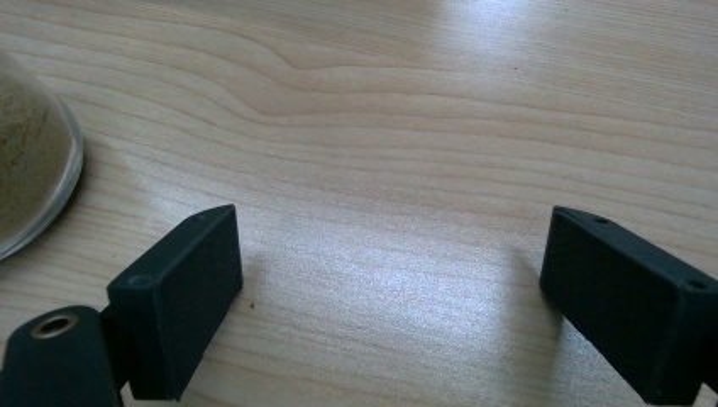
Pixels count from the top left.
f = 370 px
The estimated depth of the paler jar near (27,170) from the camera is 9.4 cm.
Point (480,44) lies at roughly 14.6 cm from the camera.
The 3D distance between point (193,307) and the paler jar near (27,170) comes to 6.6 cm.
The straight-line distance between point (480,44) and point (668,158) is 7.7 cm.
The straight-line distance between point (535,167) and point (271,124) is 9.0 cm.
